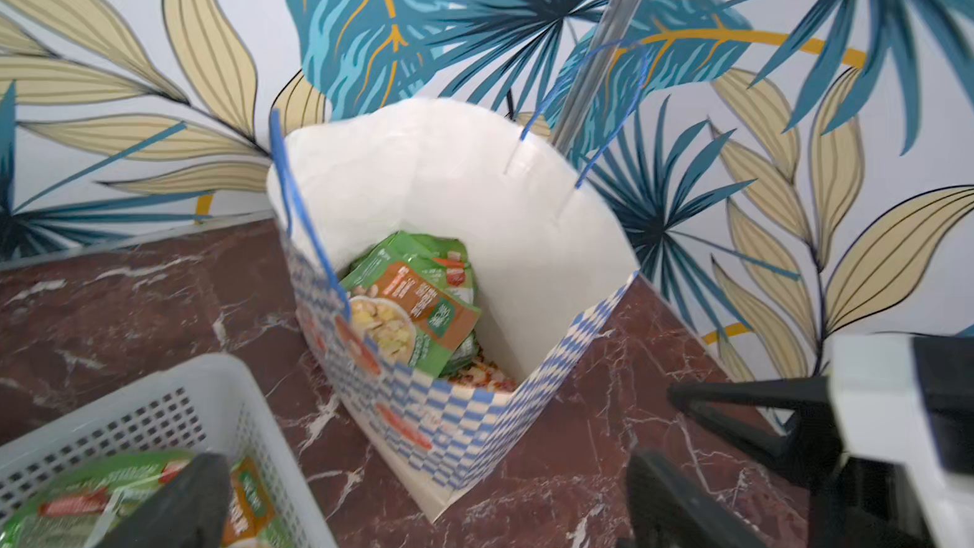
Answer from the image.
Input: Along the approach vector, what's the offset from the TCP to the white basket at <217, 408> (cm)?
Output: 22.5 centimetres
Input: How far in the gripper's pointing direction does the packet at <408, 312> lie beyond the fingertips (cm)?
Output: 32.5 centimetres
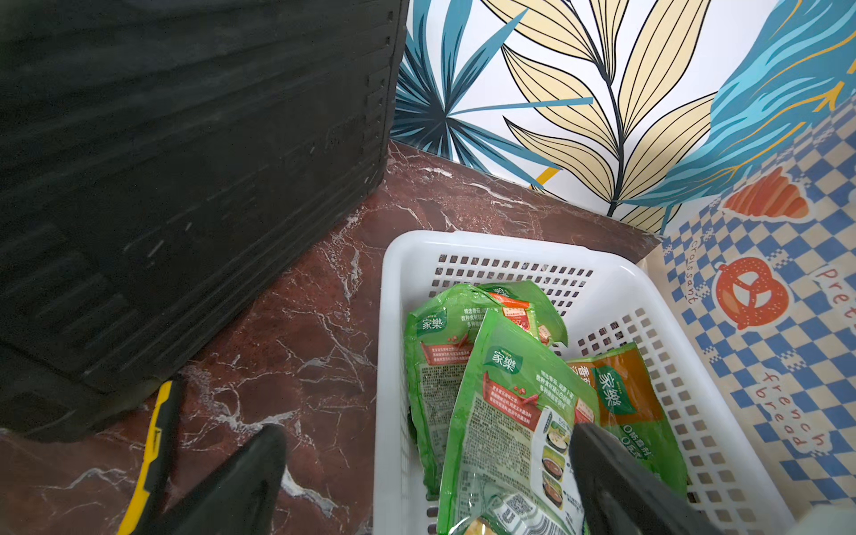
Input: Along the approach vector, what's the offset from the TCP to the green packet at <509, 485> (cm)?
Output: 4.5 centimetres
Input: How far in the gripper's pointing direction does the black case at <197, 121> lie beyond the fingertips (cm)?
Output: 10.9 centimetres
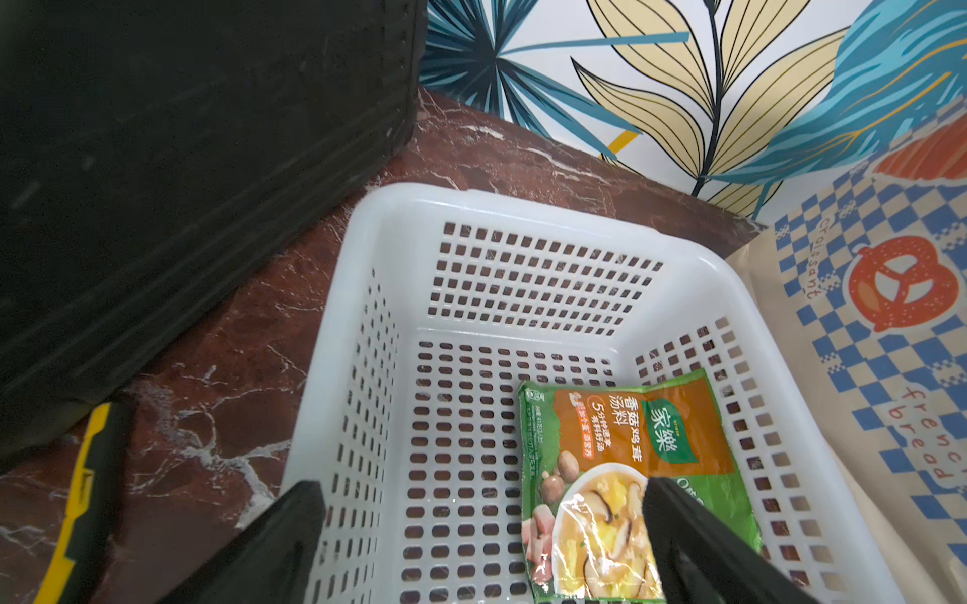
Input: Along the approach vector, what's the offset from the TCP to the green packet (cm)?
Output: 10.8 centimetres
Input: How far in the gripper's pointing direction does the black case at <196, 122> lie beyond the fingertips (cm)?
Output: 10.8 centimetres
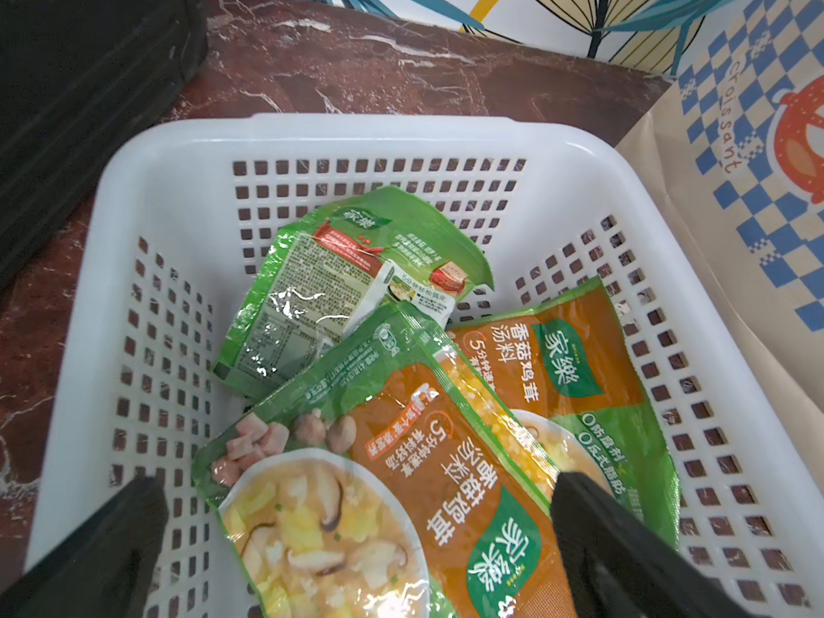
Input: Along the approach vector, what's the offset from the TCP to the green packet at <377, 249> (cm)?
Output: 16.4 centimetres
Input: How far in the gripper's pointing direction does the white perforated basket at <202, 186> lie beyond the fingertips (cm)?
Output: 13.2 centimetres
